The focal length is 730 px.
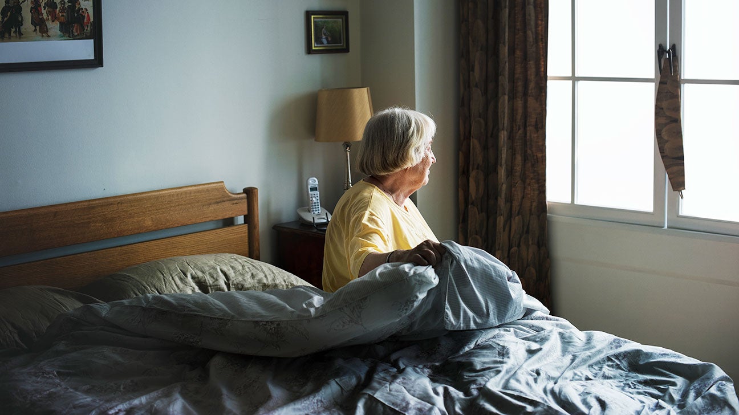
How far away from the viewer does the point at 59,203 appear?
2742 mm

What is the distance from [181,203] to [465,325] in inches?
62.4

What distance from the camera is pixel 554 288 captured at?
3572 mm

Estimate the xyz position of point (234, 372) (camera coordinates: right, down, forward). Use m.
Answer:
(-0.32, 0.39, 1.71)

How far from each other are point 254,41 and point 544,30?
1352 mm

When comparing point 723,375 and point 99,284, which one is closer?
point 723,375

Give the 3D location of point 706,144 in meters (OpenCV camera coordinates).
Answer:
(1.43, -0.27, 3.10)

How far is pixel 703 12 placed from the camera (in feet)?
9.95

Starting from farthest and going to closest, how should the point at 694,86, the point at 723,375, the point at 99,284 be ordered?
the point at 694,86, the point at 99,284, the point at 723,375

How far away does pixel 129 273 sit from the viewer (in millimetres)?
2643

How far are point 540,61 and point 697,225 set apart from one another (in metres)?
1.03

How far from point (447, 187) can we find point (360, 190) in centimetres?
146

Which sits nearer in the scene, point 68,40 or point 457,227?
point 68,40

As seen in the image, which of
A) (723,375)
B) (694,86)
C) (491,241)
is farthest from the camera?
(491,241)

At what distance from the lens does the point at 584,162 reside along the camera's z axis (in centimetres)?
348

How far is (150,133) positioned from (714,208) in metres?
2.38

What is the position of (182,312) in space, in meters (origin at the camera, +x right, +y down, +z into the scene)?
(-0.46, 0.26, 1.80)

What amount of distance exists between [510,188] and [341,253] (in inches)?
59.8

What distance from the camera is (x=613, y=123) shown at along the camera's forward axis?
11.0 ft

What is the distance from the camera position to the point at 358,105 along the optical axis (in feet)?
11.3

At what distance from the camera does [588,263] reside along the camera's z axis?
11.3 feet

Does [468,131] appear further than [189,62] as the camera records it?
Yes

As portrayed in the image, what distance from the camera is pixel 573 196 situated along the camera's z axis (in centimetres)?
351
